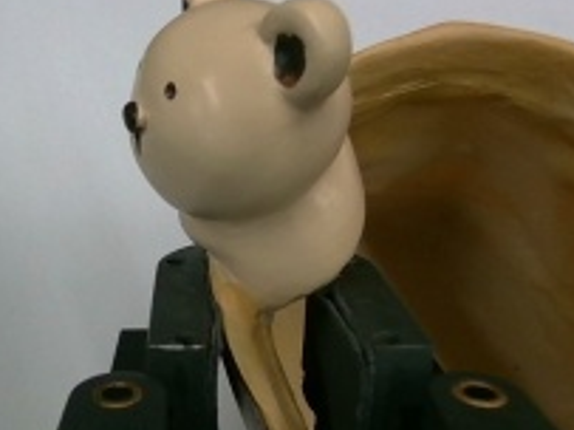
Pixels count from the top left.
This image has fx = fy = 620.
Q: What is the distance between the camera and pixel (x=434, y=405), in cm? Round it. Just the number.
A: 7
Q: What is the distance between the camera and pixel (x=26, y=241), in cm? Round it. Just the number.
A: 18
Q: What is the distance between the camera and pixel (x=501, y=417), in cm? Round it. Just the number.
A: 7
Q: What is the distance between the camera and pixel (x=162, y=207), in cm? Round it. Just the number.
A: 20
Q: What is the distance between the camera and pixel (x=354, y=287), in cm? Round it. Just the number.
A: 9
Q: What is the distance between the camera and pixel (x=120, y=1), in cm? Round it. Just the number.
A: 24
